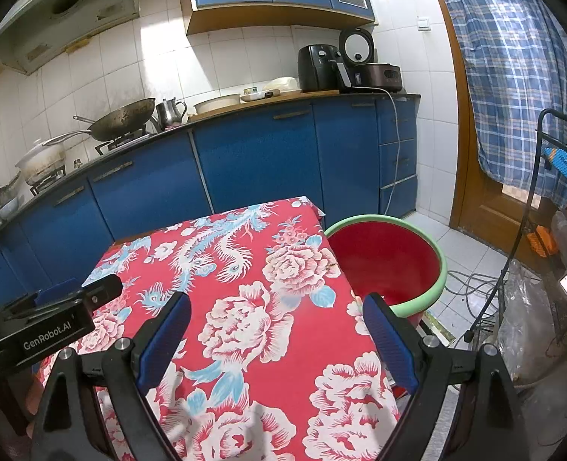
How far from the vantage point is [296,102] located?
0.776 m

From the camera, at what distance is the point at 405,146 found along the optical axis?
3.768 feet

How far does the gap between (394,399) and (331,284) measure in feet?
0.567

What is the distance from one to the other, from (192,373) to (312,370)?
0.134 m

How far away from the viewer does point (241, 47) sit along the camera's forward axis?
3.244 ft

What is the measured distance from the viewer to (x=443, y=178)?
3.729 feet

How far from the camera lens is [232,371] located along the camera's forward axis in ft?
0.697

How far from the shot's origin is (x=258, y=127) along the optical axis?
2.473ft

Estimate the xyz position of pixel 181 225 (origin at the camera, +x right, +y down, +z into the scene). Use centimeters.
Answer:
(-26.1, -1.4, 55.8)

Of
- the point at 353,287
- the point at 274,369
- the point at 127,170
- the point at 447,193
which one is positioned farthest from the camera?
the point at 447,193

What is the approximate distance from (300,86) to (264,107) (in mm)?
506

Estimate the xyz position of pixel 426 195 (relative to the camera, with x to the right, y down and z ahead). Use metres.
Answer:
(0.931, -0.228, 1.293)

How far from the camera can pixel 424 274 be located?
1.301ft

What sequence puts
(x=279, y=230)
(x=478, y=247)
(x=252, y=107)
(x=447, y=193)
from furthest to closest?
(x=447, y=193) > (x=478, y=247) > (x=252, y=107) > (x=279, y=230)

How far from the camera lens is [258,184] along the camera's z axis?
84.3 centimetres

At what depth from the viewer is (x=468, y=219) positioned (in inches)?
41.46

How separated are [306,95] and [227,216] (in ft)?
1.849

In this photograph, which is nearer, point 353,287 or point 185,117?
point 353,287

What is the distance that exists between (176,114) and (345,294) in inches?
42.55

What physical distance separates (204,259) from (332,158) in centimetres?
74.5

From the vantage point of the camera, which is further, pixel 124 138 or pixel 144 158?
pixel 124 138

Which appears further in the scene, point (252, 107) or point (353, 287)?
point (252, 107)

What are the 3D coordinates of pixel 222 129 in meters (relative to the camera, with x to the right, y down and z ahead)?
(-0.202, -0.335, 0.701)
